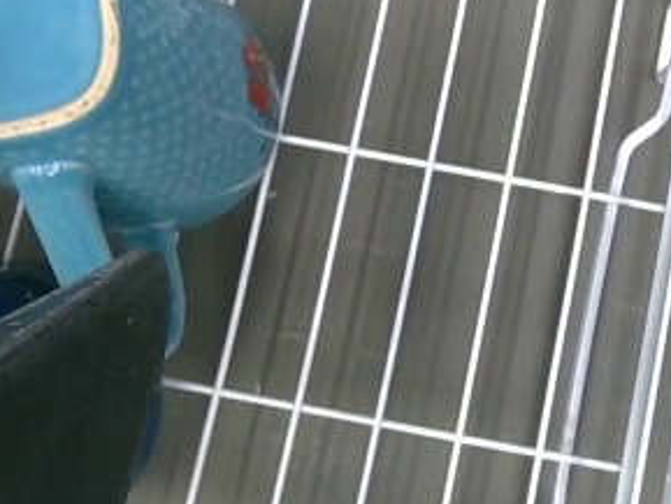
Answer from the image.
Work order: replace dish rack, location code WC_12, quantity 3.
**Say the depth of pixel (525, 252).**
roughly 33.5 centimetres

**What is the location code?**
The location code is WC_12.

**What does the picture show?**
A blue, textured ceramic piece with a handle and red decoration rests upside down on a white wire rack, with a dark gripper finger at the lower left.

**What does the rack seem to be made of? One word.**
Metal

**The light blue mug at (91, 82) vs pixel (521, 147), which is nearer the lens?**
the light blue mug at (91, 82)

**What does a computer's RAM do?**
RAM temporarily holds the data and programs a computer is currently using.

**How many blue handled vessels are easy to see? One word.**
One

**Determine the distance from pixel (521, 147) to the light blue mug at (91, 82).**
roughly 18.0 centimetres

